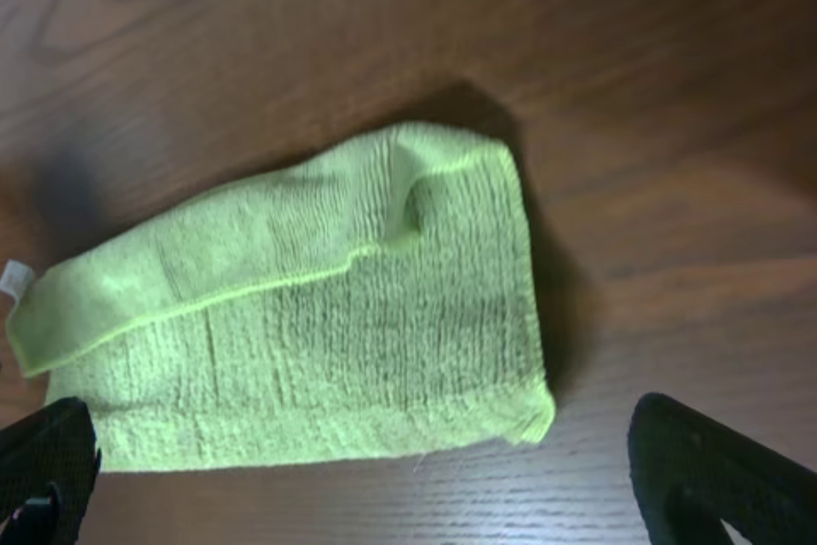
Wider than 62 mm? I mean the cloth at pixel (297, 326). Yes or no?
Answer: yes
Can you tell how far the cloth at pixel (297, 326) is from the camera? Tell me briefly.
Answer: Estimated at 211 mm.
